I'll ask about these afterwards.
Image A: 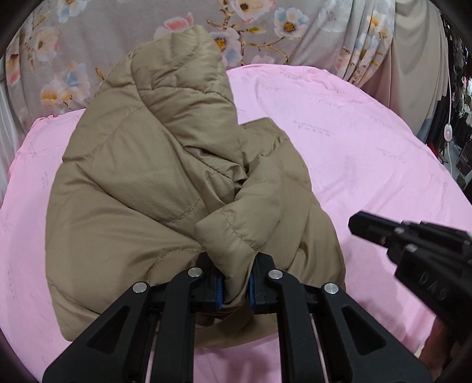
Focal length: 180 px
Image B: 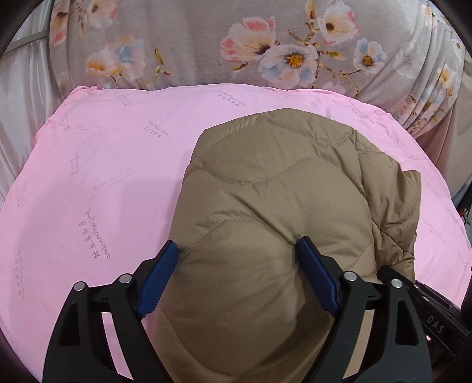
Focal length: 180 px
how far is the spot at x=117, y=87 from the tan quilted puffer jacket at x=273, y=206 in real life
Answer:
about 75.4 cm
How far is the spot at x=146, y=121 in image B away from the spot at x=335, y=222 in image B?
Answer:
about 47.9 cm
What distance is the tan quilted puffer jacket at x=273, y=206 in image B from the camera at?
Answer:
about 12.1 cm
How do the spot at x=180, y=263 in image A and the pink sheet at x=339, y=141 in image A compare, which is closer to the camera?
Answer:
the spot at x=180, y=263 in image A
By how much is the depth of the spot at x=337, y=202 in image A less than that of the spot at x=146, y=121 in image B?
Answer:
19.4 cm
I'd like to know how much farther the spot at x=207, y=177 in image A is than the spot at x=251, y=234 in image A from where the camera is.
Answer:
about 3.0 cm
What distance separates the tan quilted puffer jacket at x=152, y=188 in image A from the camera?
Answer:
about 11.5 cm
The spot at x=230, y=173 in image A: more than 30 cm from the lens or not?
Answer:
no
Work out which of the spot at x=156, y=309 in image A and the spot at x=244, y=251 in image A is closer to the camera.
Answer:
the spot at x=156, y=309 in image A
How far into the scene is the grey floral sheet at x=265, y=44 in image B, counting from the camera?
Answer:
about 44.0 cm
